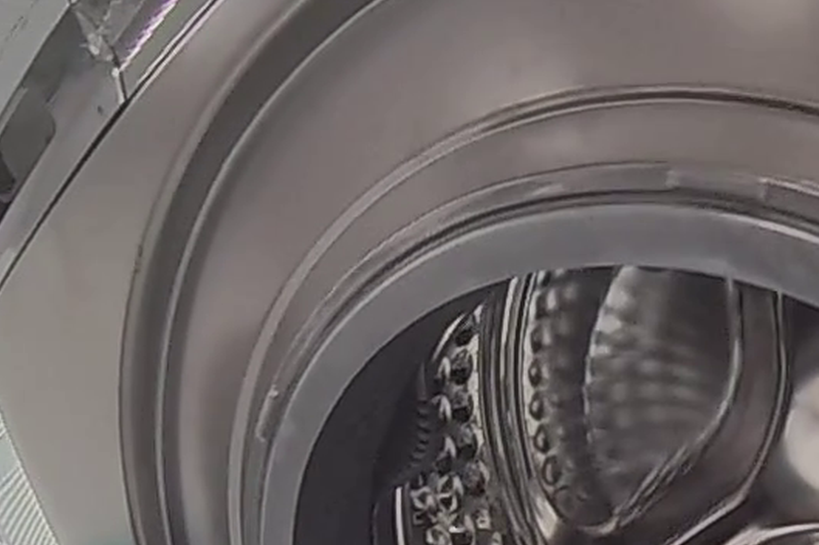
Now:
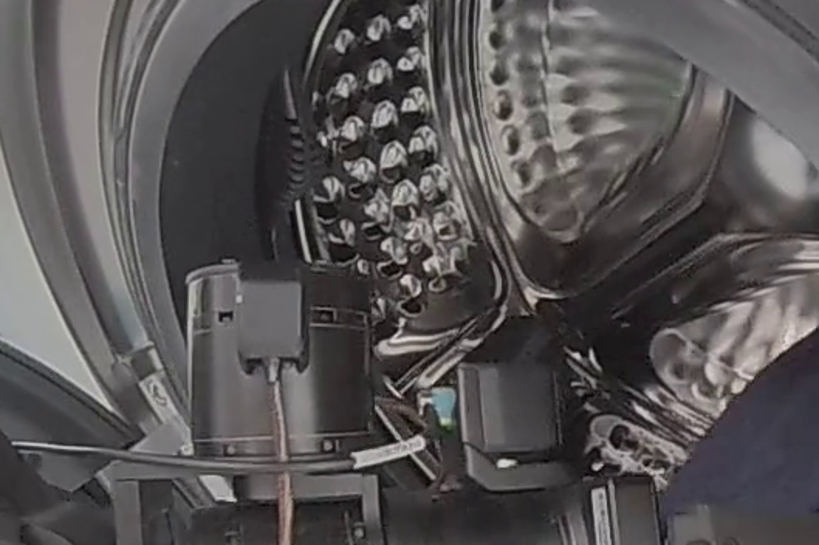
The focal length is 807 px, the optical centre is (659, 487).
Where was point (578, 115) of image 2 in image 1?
[615, 420]
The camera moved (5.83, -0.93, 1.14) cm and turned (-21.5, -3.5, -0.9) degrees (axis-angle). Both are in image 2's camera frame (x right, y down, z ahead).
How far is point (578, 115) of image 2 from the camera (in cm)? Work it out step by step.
Same point in image 1: (615, 420)
Lens distortion: too large to triangulate
Estimated depth ≈ 47.2 cm
